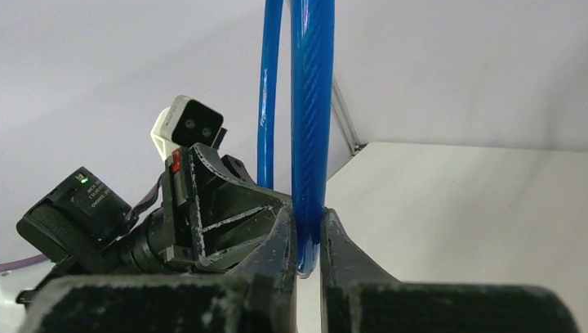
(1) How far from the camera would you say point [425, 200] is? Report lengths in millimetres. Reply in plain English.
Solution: The depth of point [425, 200] is 682 millimetres.
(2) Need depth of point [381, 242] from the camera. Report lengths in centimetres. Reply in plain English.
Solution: The camera is separated from point [381, 242] by 63.4 centimetres.
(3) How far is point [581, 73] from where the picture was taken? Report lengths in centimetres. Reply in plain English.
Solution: In camera coordinates, point [581, 73] has a depth of 55.6 centimetres.
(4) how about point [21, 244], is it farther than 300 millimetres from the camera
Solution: yes
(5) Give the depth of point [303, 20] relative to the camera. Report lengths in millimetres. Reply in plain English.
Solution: Relative to the camera, point [303, 20] sits at a depth of 97 millimetres.
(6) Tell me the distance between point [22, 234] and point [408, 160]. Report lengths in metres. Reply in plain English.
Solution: The estimated distance from point [408, 160] to point [22, 234] is 0.740 metres.
